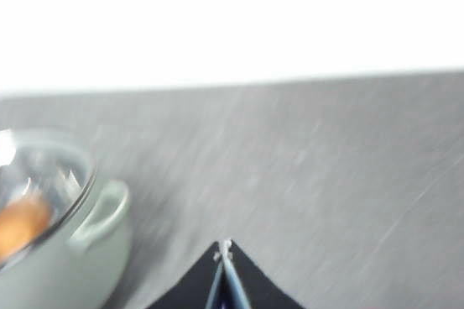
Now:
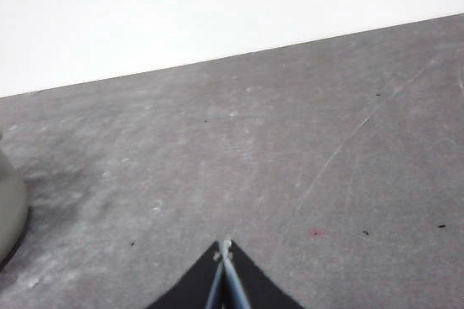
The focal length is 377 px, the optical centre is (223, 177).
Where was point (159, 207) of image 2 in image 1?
hidden
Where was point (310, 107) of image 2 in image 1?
[375, 165]
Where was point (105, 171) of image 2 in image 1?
[186, 206]
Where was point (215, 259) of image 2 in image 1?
on the gripper
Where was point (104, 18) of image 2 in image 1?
[182, 31]
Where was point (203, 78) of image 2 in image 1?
[271, 104]
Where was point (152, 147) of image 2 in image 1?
[226, 184]
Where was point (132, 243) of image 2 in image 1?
hidden
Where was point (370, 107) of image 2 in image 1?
[432, 176]
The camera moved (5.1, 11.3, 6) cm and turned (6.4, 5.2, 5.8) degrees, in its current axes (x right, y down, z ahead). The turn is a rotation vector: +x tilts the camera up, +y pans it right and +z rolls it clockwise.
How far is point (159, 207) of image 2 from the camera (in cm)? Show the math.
In image 1: hidden, so can't triangulate
Depth ≈ 37.3 cm
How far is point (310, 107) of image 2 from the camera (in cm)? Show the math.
In image 1: (375, 165)
Lens distortion: small
With the camera's turn undone = (375, 165) rotated by (-6.4, -5.2, -5.8) degrees = (337, 194)
Parallax in y = 194 - 107 = 87 px
Pixels from centre = 194 - 177 = 17 px
Depth = (focal length × move down - pixels from centre × move ahead) / parallax = (377 × 11.3 - 17 × 6) / 87 = (4260.1 - 102) / 87 = 4158.1 / 87 = 47.8 cm
